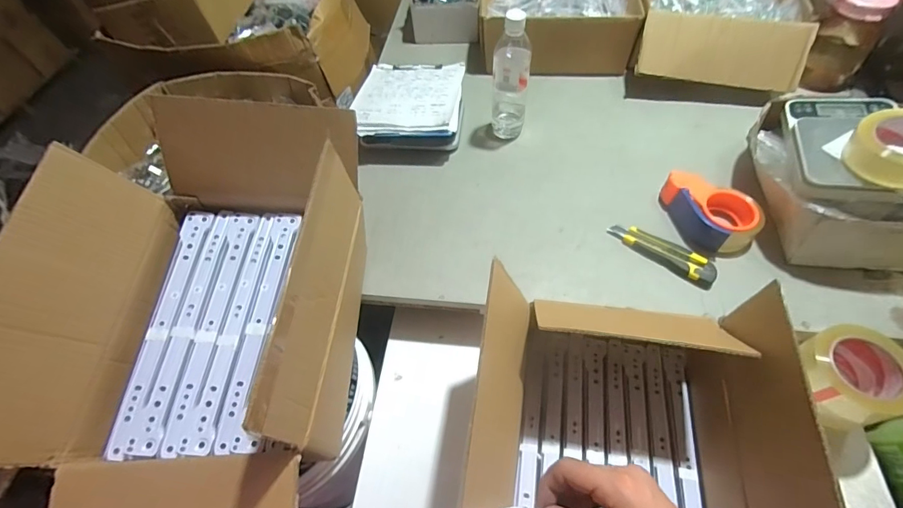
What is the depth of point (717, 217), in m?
0.644
